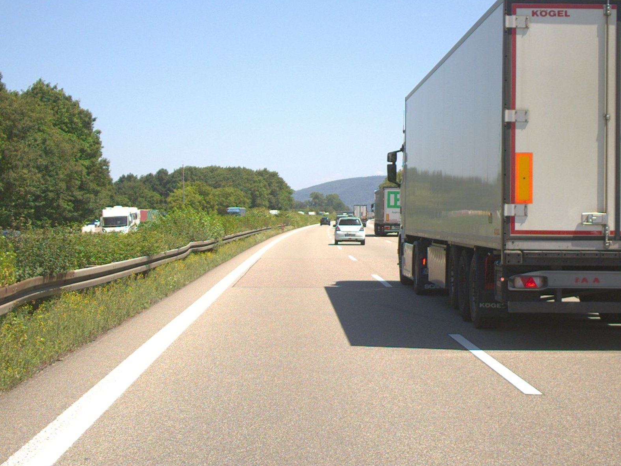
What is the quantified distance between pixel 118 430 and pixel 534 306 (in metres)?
6.22

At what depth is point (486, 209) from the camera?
698 inches

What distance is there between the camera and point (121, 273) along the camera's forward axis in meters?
22.9

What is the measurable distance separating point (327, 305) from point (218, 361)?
351 inches

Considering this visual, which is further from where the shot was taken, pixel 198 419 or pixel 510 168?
pixel 510 168

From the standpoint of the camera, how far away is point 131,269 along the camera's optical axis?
24.5 meters

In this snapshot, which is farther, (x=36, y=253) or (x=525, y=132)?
(x=36, y=253)

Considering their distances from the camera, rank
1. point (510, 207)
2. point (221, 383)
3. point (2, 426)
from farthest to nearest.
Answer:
1. point (510, 207)
2. point (221, 383)
3. point (2, 426)

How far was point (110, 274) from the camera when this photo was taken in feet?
71.7

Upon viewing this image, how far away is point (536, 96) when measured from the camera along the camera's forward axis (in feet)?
46.0

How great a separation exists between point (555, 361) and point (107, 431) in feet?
20.7

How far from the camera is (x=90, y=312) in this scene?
18.0m

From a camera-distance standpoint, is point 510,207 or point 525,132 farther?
point 510,207

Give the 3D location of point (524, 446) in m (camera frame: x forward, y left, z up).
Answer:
(9.06, -1.43, -1.42)

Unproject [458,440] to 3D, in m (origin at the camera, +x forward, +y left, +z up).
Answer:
(9.29, -1.01, -1.41)

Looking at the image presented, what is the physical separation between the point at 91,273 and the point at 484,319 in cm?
571

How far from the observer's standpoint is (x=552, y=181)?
14.0m

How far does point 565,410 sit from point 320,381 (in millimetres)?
2651

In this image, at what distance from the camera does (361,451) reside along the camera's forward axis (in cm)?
885

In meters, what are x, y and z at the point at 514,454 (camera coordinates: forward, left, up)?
(8.81, -1.33, -1.43)

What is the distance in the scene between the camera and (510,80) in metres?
15.7

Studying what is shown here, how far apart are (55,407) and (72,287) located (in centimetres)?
809

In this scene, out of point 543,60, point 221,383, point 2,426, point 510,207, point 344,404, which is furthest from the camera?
point 510,207
